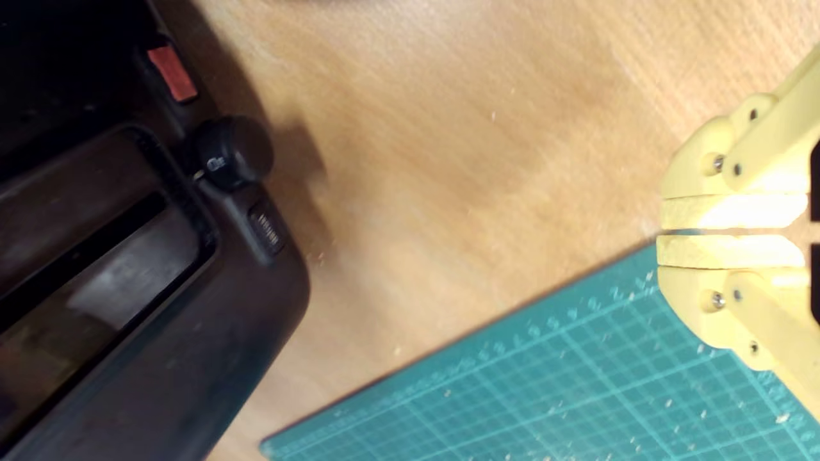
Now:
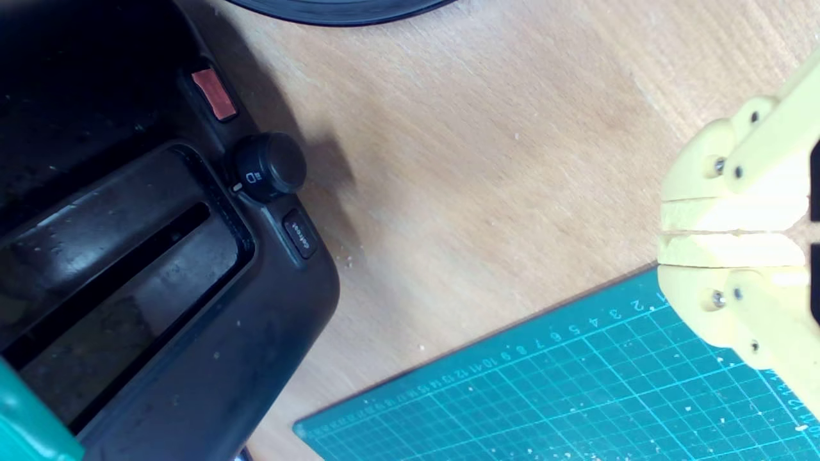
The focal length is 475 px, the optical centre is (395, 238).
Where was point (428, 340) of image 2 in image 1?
[403, 342]
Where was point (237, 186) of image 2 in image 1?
[198, 173]
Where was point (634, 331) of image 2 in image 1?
[614, 322]
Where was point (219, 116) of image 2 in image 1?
[178, 98]
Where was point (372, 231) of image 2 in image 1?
[343, 226]
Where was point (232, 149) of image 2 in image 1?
[192, 134]
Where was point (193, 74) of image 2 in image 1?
[150, 51]
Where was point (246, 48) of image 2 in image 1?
[203, 30]
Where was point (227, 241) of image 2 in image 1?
[186, 235]
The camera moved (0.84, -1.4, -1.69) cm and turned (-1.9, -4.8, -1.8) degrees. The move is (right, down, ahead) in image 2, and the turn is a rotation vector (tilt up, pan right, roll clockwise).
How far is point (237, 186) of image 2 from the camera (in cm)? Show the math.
Match in image 1: (198, 173)
Lens distortion: small
Without the rotation = (198, 173) rotated by (1.9, 4.8, 1.8) degrees = (245, 154)
Shift in y = 154 - 186 = -32 px
Pixels from centre = 154 - 238 = -84 px
Depth = (focal length × move down - pixels from centre × move ahead) / shift = (475 × (-1.4) - (-84) × (-1.69)) / (-32) = (-665 - 141.96) / (-32) = -806.96 / (-32) = 25.2 cm
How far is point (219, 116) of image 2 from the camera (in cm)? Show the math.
Match in image 1: (178, 98)
Lens distortion: small
Without the rotation = (178, 98) rotated by (1.9, 4.8, 1.8) degrees = (227, 80)
Shift in y = 80 - 116 = -36 px
Pixels from centre = 80 - 238 = -158 px
Depth = (focal length × move down - pixels from centre × move ahead) / shift = (475 × (-1.4) - (-158) × (-1.69)) / (-36) = (-665 - 267.02) / (-36) = -932.02 / (-36) = 25.9 cm
